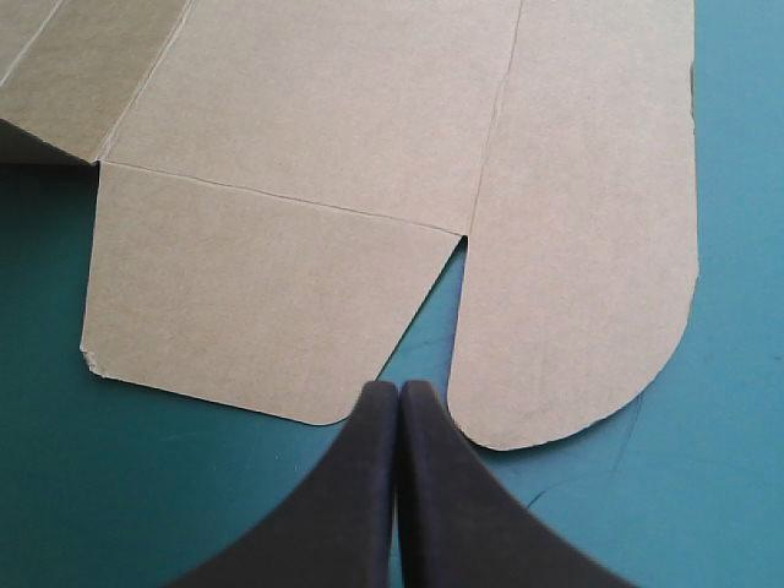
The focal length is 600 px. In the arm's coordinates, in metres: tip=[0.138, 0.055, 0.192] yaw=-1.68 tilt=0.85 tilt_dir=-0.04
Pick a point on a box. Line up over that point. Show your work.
Box: at (308, 184)
Spot straight below the gripper: (413, 492)
Offset right in the picture ≈ -0.046 m
Offset up in the picture ≈ 0.124 m
Picture right, in the arm's axes = (cos(yaw), sin(yaw)) = (cos(-1.68), sin(-1.68)) = (-0.109, -0.994)
Picture up, in the arm's axes = (-sin(yaw), cos(yaw)) = (0.994, -0.109)
Move = offset right × picture right + offset up × picture up = -0.046 × (-0.109, -0.994) + 0.124 × (0.994, -0.109) = (0.128, 0.032) m
Goal = tip + move = (0.138, 0.055) + (0.128, 0.032) = (0.266, 0.087) m
Distance to move = √(0.128² + 0.032²) = 0.132 m
Already lined up (within 0.02 m)? 0.132 ≥ 0.02, so no
